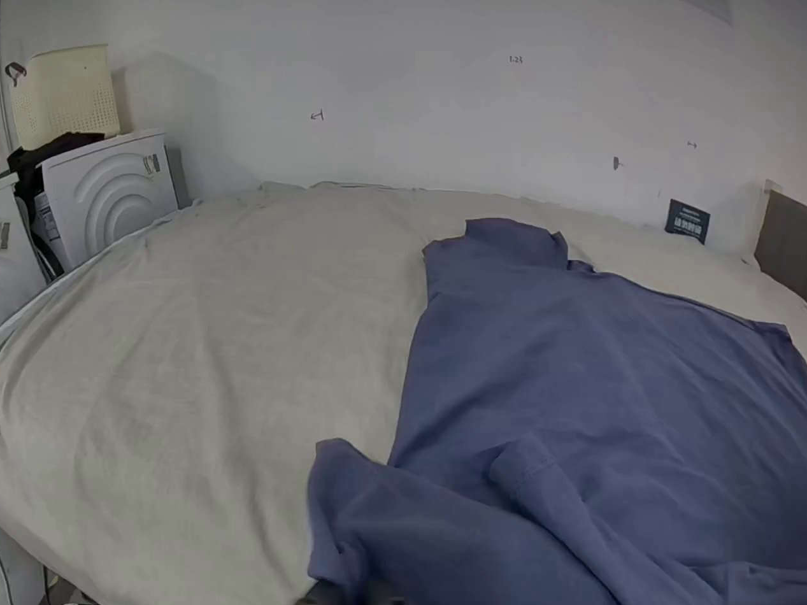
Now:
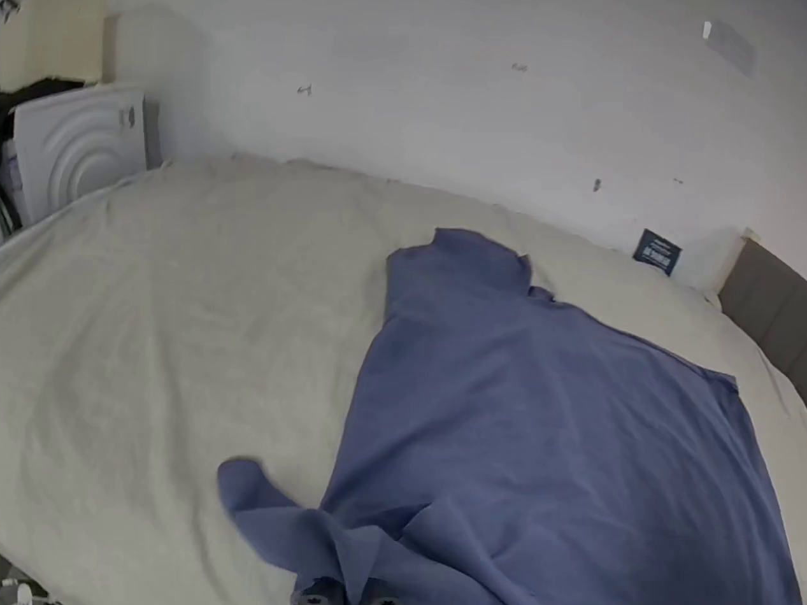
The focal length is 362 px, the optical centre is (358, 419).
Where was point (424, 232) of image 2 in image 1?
[455, 227]
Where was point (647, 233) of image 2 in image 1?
[674, 203]
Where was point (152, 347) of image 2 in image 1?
[202, 351]
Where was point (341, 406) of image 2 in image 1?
[396, 382]
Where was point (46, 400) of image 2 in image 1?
[99, 408]
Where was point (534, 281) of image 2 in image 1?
[571, 255]
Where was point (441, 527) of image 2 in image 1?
[515, 480]
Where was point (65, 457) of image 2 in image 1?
[118, 456]
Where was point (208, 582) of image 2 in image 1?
[267, 562]
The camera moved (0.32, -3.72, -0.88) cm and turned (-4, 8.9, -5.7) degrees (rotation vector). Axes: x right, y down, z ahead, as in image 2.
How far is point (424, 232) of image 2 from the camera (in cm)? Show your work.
In image 1: (455, 227)
Lens distortion: too large to triangulate
Estimated depth ≈ 56.8 cm
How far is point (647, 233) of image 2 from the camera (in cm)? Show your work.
In image 1: (674, 203)
Lens distortion: too large to triangulate
Estimated depth ≈ 85.6 cm
